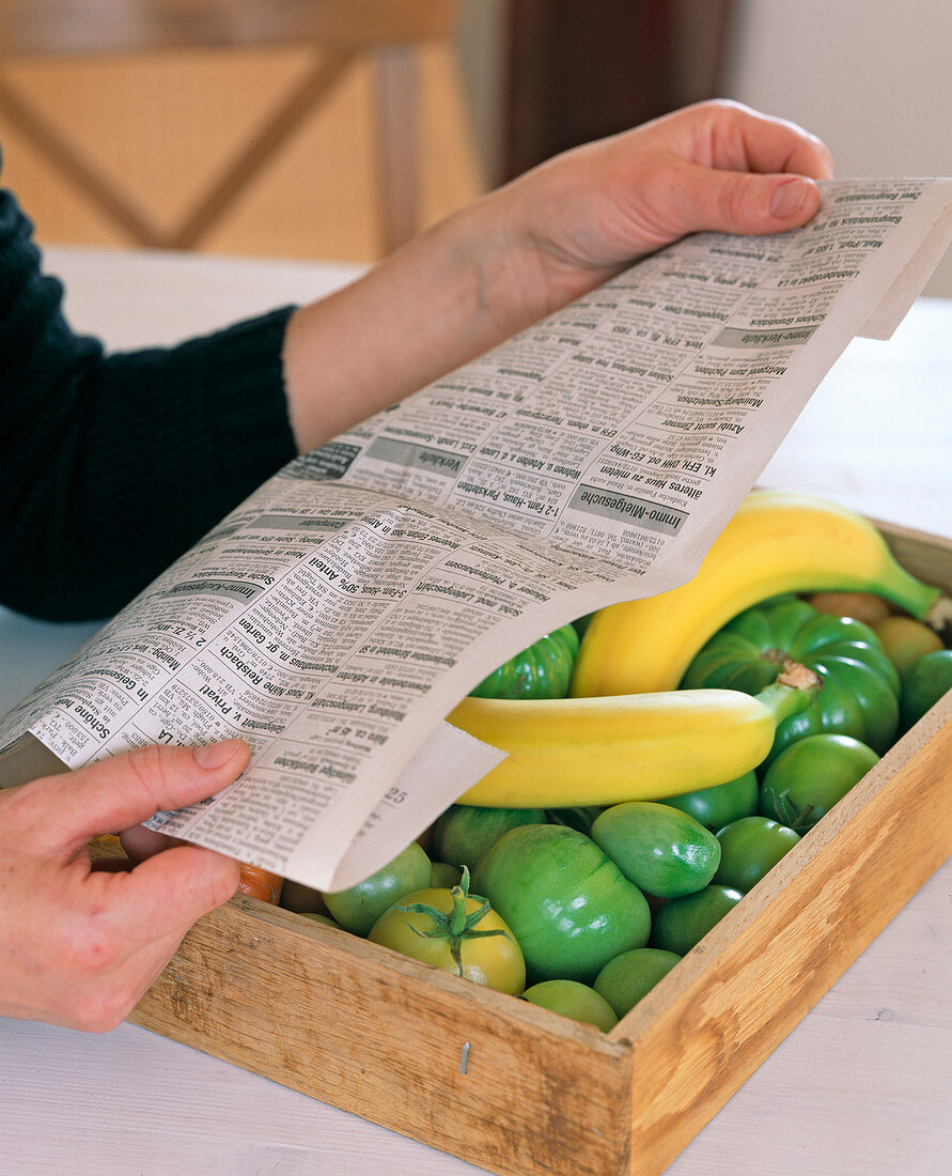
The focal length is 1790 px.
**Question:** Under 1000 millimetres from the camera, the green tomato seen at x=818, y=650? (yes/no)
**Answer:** yes

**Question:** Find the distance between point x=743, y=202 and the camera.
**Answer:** Maybe 79.8 centimetres.

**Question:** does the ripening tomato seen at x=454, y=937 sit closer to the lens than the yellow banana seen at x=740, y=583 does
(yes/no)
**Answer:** yes

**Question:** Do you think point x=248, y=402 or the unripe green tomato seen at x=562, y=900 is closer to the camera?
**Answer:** The unripe green tomato seen at x=562, y=900 is nearer.

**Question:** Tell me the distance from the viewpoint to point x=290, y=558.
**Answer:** Depth: 66.9 centimetres.

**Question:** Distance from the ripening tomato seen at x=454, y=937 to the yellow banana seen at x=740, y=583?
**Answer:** Straight line: 24.5 centimetres.

